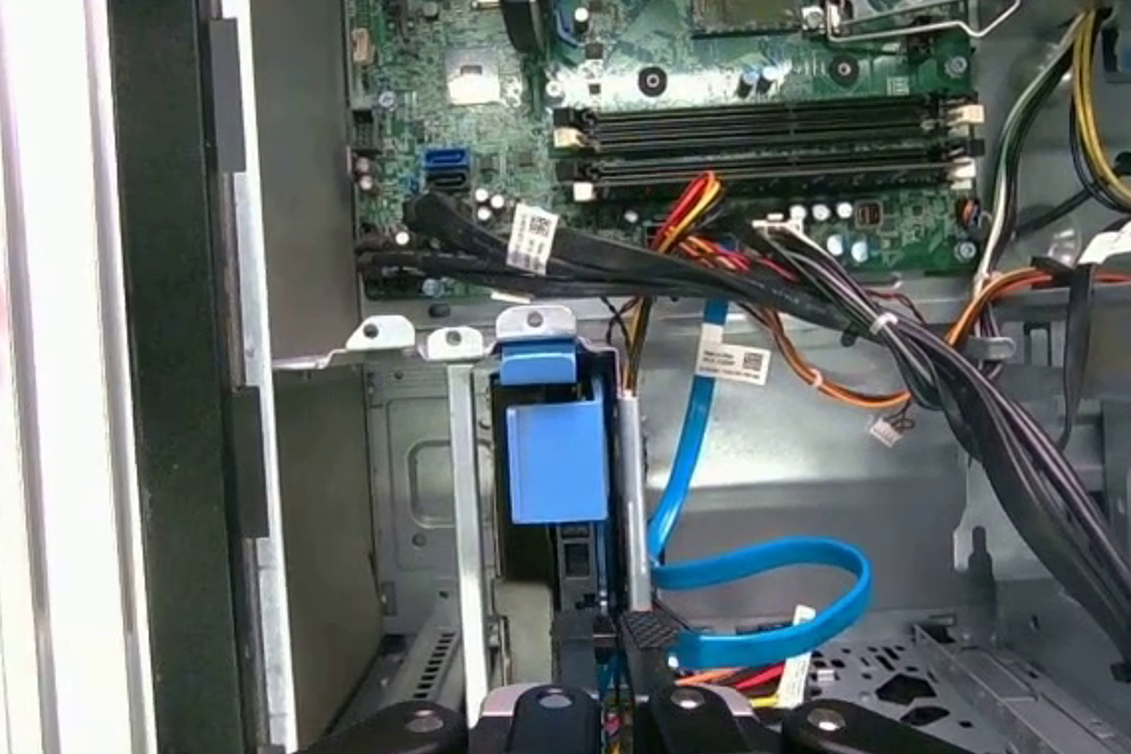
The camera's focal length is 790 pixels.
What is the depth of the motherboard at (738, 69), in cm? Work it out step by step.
Actual span: about 24.2 cm
Edge pixels: (350, 69), (971, 69)
Span in the image = 971 - 350 = 621 px
Distance from the camera = focal length * actual span / span in the image = 790 * 24.2 / 621 = 30.8 cm
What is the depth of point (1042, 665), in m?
0.281
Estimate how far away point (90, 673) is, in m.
0.340
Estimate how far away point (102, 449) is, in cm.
33.8
